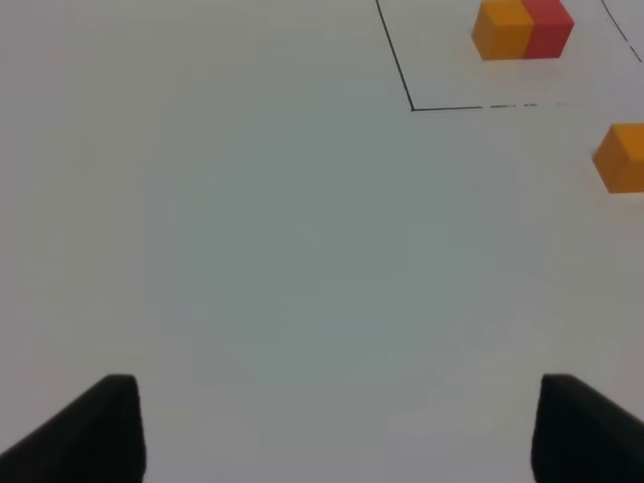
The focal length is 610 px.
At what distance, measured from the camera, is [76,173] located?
0.443 metres

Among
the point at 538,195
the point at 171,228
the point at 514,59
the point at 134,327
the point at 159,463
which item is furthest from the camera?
the point at 514,59

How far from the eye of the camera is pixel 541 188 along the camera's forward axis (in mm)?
469

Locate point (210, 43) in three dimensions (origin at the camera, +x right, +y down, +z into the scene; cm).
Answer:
(-10.6, -18.2, 55.6)

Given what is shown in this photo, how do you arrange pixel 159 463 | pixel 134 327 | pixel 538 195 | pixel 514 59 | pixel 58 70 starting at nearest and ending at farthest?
1. pixel 159 463
2. pixel 134 327
3. pixel 538 195
4. pixel 58 70
5. pixel 514 59

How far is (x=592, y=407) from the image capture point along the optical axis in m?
0.108

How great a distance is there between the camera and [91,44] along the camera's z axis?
21.23 inches

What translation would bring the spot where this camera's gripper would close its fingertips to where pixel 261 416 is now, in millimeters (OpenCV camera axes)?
(-40, 63, 210)

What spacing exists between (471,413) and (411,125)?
0.828 feet

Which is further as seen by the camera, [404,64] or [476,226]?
[404,64]

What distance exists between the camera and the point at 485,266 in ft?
1.360

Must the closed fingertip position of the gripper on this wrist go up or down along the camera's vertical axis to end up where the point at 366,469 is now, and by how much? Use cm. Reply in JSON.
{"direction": "down", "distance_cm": 8.7}

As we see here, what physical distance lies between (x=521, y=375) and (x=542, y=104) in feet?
0.908

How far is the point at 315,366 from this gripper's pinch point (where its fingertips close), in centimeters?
23.5

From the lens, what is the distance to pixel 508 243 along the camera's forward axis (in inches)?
16.92

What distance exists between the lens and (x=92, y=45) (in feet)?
1.766

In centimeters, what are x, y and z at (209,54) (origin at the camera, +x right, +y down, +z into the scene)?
(-10.5, -16.9, 54.5)

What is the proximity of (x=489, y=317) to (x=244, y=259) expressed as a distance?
6.41 inches

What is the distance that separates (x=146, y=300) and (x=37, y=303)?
0.063 meters

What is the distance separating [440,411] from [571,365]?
0.292ft

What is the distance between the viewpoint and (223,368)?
0.350m

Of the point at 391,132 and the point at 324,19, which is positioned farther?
the point at 324,19

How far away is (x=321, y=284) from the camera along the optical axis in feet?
1.295

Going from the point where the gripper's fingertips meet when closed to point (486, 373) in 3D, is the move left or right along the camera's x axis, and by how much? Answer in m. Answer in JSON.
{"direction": "right", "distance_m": 0.090}

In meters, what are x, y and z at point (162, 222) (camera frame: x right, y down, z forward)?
(-0.113, -0.015, 0.419)

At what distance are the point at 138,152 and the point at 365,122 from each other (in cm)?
18.2

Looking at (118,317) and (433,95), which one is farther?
(433,95)
